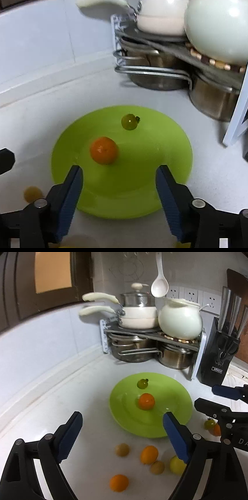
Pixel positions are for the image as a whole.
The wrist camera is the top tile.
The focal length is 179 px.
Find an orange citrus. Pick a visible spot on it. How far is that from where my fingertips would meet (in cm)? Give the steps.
Where the fingertips would meet: at (120, 169), depth ≈ 12.9 cm
Orange citrus: at (104, 150), depth ≈ 25.1 cm
Forward = object depth - fingertip depth = 25.1 - 12.9 = 12.2 cm
Right of the fingertips ≈ -2.2 cm
Down from the fingertips ≈ 0.6 cm
Distance = sqrt(forward^2 + right^2 + down^2) = sqrt(12.2^2 + (-2.2)^2 + 0.6^2) = 12.4 cm
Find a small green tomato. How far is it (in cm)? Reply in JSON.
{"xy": [130, 121], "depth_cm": 31.9}
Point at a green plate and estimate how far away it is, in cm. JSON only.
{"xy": [146, 182], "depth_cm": 23.9}
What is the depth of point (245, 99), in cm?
19.6
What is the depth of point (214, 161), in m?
0.257
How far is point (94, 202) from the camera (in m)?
0.212
